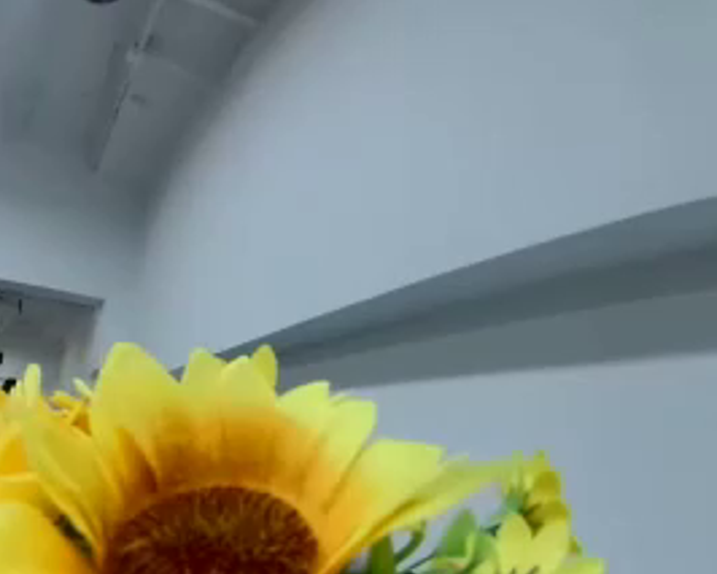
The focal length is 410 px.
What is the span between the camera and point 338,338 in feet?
3.66

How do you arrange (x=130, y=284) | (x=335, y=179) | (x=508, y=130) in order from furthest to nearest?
1. (x=130, y=284)
2. (x=335, y=179)
3. (x=508, y=130)

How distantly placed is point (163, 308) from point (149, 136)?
1238mm

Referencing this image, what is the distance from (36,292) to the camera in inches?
85.76

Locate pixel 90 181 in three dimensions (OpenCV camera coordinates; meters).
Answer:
(-1.787, -0.859, 2.558)

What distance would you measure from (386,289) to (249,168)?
0.91 m

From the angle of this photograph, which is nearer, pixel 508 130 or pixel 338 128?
pixel 508 130

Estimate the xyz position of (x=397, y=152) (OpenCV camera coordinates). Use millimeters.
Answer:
(89, -289, 944)

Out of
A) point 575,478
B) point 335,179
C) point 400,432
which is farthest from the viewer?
point 335,179

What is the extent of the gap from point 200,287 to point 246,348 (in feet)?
1.58

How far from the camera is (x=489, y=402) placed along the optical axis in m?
0.77

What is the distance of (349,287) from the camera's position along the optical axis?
36.79 inches

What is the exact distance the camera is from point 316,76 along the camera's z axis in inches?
51.40

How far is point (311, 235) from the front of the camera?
3.606ft

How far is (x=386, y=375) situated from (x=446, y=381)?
6.46 inches

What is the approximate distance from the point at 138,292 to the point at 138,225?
662 millimetres

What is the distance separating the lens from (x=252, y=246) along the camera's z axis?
1335 mm

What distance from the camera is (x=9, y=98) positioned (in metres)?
1.99

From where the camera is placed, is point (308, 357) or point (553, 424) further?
point (308, 357)

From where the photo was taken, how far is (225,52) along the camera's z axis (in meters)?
1.98

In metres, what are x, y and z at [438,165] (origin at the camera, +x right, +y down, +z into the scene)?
(0.155, -0.232, 0.847)

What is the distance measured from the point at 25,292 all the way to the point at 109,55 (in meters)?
1.58

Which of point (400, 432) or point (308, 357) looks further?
point (308, 357)
